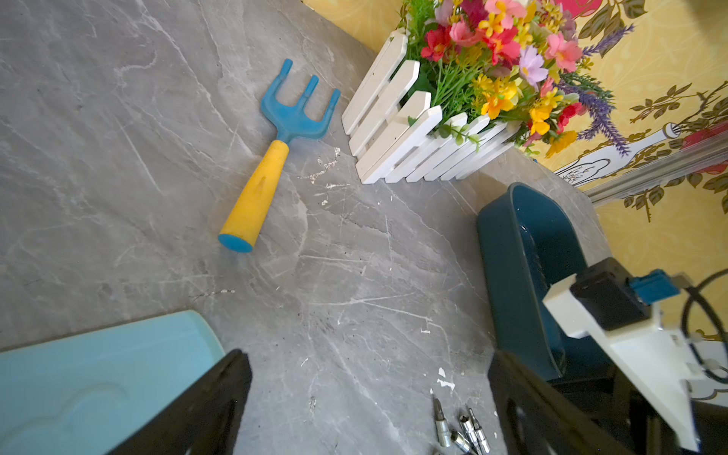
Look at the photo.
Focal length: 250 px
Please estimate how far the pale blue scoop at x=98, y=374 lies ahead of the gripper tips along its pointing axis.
0.028 m ahead.
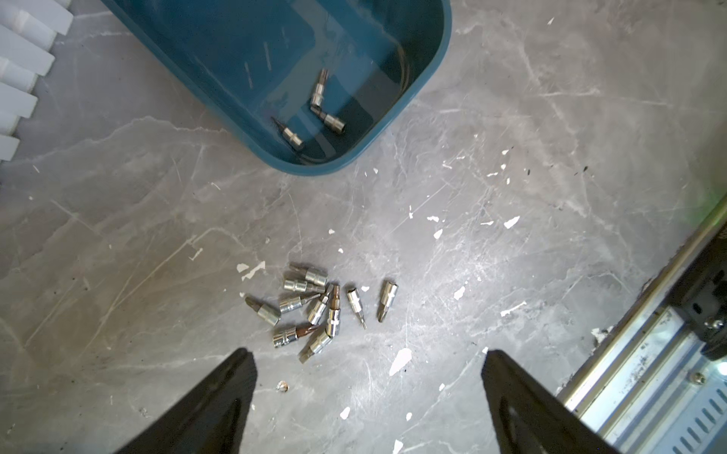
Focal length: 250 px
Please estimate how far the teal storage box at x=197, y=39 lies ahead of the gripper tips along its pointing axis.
0.197 m ahead.
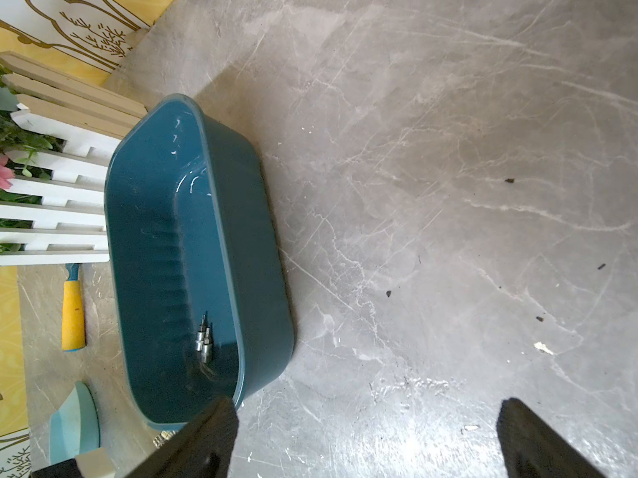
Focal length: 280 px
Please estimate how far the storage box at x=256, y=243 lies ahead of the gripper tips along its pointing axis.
0.144 m ahead.
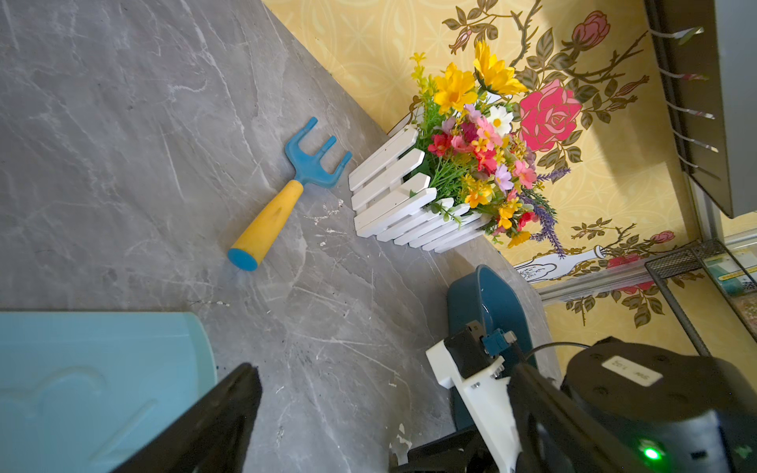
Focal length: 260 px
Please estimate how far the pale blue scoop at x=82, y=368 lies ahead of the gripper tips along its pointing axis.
0.034 m ahead.
